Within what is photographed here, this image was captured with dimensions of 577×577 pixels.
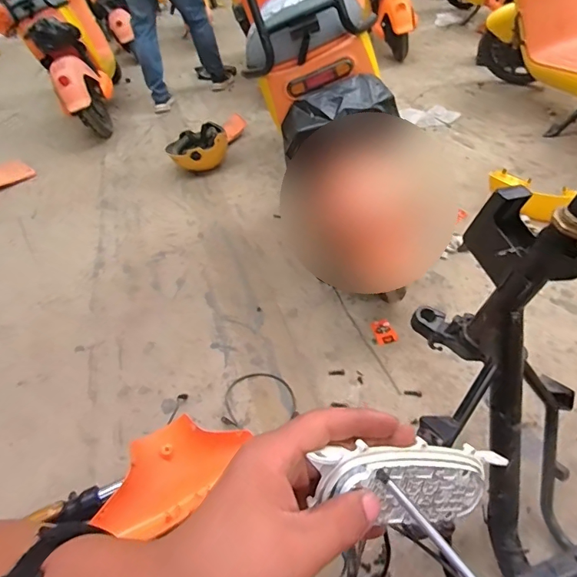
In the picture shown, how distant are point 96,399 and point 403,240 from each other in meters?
0.932

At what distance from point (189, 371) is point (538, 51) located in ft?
6.661

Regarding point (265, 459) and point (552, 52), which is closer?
point (265, 459)

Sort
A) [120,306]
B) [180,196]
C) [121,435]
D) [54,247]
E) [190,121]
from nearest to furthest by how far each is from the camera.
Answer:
1. [121,435]
2. [120,306]
3. [54,247]
4. [180,196]
5. [190,121]

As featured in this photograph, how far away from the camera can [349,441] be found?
26.6cm

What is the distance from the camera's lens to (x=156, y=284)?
1.311m

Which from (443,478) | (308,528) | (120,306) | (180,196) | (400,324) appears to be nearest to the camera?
(308,528)

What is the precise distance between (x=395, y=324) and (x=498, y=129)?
1300mm

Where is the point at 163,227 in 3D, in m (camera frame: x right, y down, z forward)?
(-0.455, -0.226, 1.545)

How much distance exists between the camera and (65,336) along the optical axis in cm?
117.8

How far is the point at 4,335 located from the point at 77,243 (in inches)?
15.96

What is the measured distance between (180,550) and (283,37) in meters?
0.905

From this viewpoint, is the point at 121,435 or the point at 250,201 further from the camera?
the point at 250,201

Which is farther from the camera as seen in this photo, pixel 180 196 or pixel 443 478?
pixel 180 196

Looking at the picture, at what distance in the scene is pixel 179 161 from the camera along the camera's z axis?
1710mm

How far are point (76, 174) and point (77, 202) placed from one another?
0.270 meters

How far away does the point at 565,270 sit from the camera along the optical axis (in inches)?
18.88

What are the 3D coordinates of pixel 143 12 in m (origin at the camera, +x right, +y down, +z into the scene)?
(-0.793, -1.505, 2.218)

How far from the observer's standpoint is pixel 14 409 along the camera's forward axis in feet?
3.355

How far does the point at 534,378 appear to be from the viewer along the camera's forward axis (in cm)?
68.8

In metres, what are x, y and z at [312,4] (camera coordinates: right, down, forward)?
(0.048, -0.576, 0.824)

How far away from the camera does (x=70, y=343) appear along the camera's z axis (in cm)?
116.2

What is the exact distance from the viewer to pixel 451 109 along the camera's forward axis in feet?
6.991
